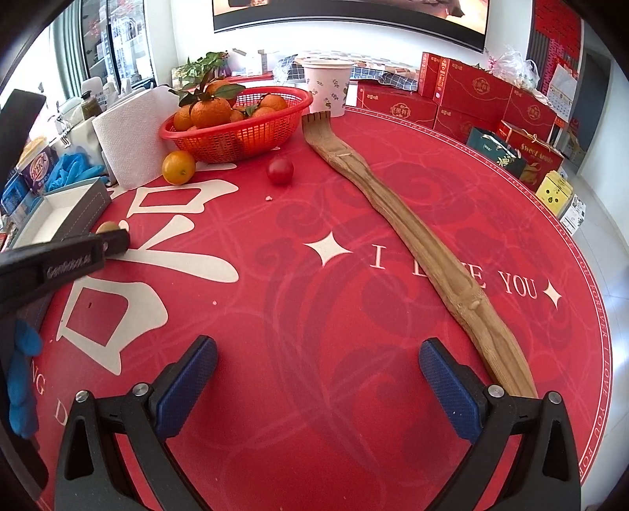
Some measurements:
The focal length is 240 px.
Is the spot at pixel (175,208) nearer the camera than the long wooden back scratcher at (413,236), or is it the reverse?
long wooden back scratcher at (413,236)
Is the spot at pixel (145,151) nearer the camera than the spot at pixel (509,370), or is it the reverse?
spot at pixel (509,370)
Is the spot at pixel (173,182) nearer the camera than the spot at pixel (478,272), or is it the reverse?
spot at pixel (478,272)
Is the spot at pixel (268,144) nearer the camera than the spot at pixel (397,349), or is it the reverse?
spot at pixel (397,349)
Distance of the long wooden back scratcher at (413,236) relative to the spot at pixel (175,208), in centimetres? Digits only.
18.8
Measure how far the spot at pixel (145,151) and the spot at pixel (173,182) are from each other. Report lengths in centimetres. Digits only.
6.2
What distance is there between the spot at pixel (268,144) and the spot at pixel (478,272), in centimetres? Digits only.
21.0
